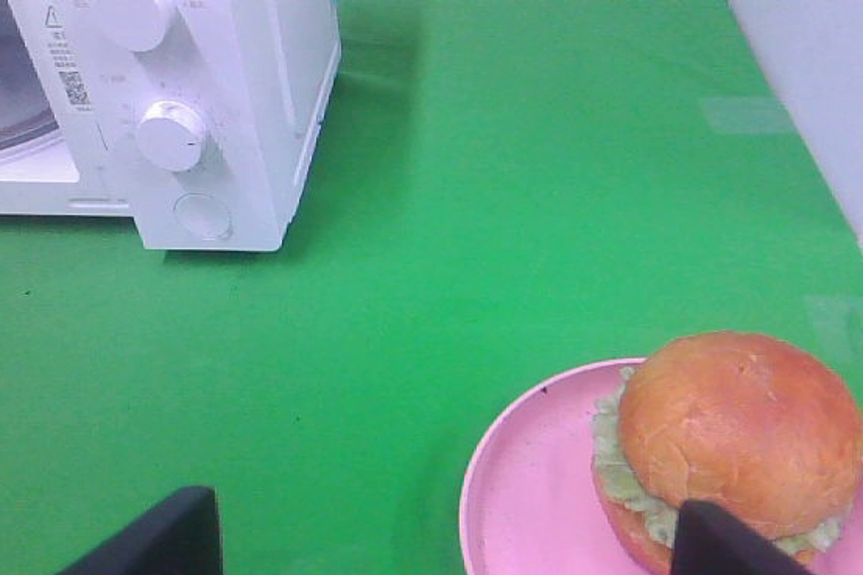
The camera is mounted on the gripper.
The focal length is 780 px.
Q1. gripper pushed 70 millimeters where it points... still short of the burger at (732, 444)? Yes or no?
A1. Yes.

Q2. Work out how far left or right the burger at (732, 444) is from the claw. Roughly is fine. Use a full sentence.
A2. The lateral move that lines the hand up with the burger at (732, 444) is 105 millimeters to the right.

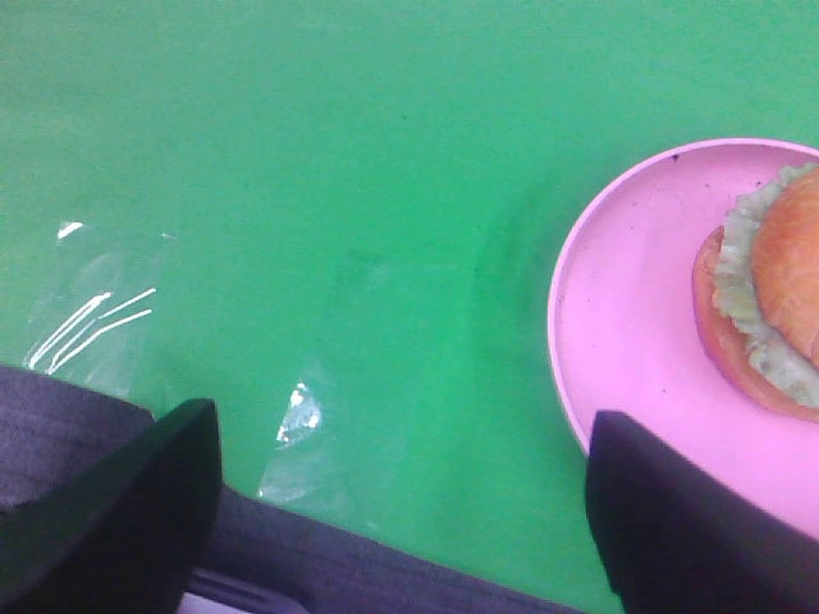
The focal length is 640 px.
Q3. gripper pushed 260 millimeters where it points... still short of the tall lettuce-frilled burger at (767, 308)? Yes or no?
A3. No.

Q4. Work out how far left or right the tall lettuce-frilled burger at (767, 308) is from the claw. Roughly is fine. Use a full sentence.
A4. The lateral move that lines the hand up with the tall lettuce-frilled burger at (767, 308) is 140 millimeters to the right.

